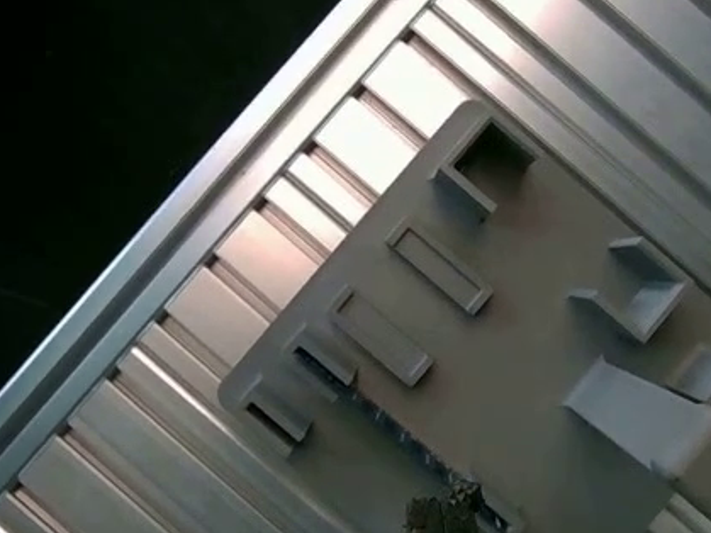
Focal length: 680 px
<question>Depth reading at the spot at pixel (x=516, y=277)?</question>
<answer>around 345mm</answer>
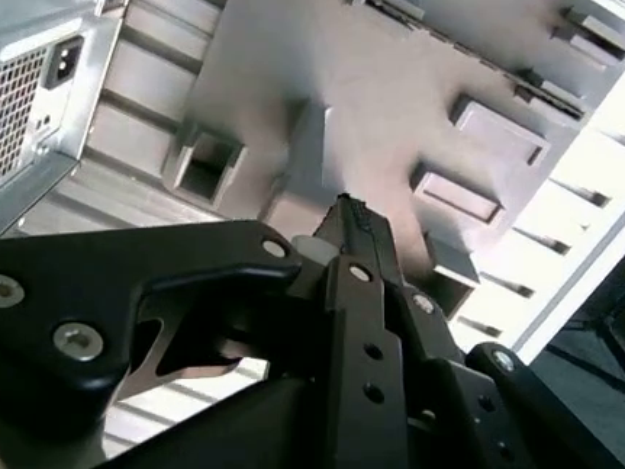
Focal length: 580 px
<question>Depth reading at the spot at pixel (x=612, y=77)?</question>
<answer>around 332mm</answer>
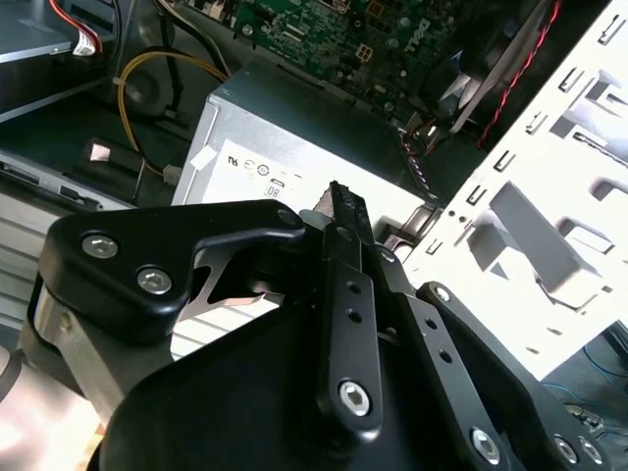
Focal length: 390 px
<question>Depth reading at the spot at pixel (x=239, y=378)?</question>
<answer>around 68mm</answer>
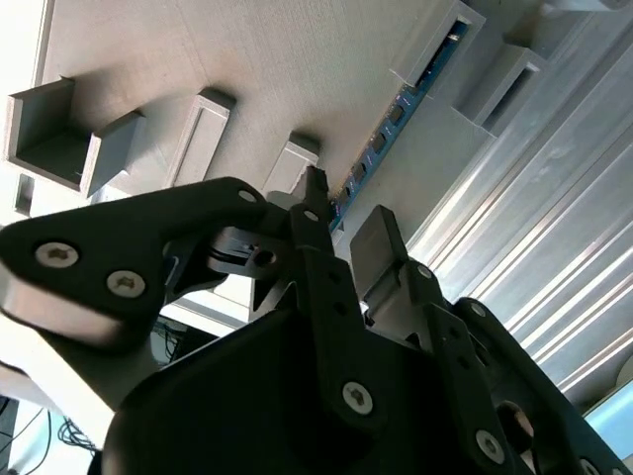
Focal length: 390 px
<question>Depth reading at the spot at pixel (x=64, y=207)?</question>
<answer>around 233mm</answer>
